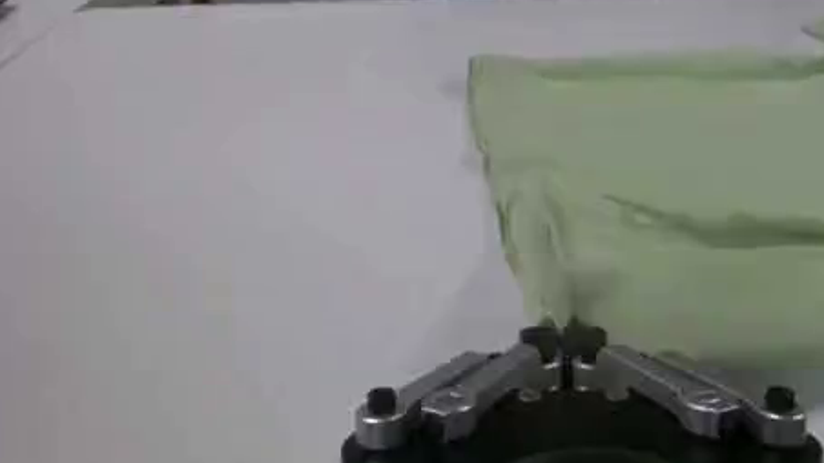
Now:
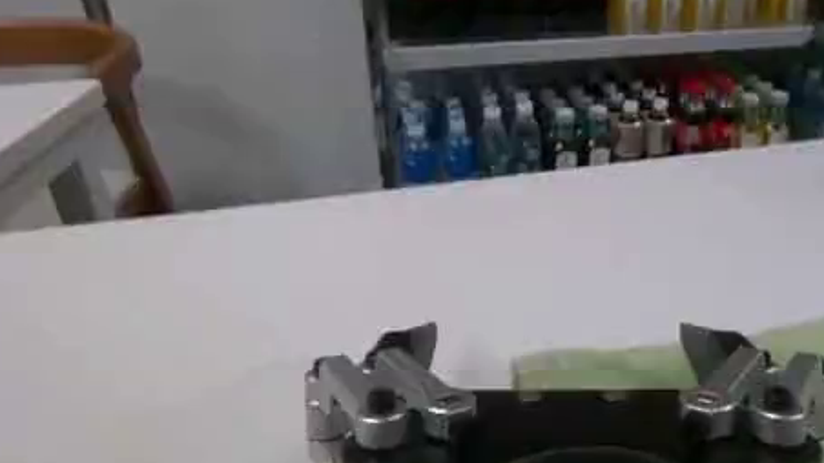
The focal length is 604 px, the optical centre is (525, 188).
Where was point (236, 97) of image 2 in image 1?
out of view
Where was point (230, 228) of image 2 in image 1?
[310, 13]
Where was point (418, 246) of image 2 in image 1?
[430, 28]
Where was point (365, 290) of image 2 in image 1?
[397, 45]
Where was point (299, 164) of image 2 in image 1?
hidden
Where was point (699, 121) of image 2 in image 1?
hidden
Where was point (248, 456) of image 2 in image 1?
[336, 99]
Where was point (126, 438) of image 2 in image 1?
[273, 90]
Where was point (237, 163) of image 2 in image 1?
hidden
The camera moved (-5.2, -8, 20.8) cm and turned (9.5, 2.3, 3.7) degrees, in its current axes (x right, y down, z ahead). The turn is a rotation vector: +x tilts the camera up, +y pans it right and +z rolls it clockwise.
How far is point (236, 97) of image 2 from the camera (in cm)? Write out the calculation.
In image 1: out of view, so can't triangulate
Estimated depth ≈ 160.0 cm
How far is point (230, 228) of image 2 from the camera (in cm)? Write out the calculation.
In image 1: (310, 13)
Lens distortion: small
Corrected for the turn = (310, 13) rotated by (-9.5, -2.3, -3.7) degrees = (282, 130)
Shift in y = 130 − 228 = -98 px
Pixels from centre = 130 − 188 = -58 px
Depth = (focal length × move down − pixels from centre × move ahead) ÷ shift = (604 × (-8) − (-58) × 20.8) ÷ (-98) = (-4832 − (-1206.4)) ÷ (-98) = -3625.6 ÷ (-98) = 37.0 cm
